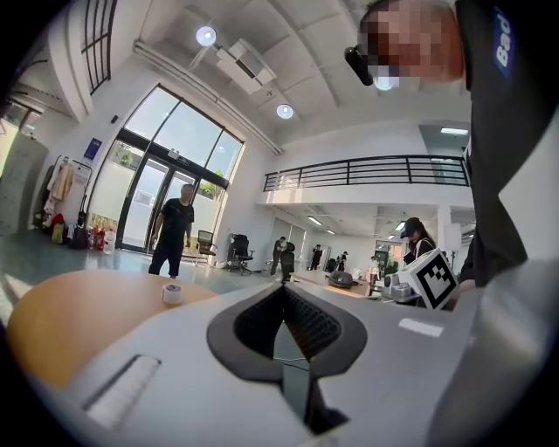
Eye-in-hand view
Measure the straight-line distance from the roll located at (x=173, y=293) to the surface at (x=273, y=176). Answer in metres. I get 4.965 m.
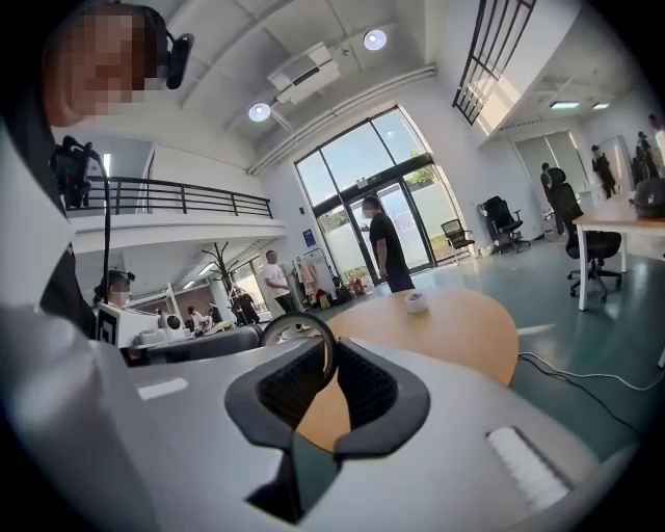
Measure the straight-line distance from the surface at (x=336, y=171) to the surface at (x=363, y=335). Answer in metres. I get 4.566 m.
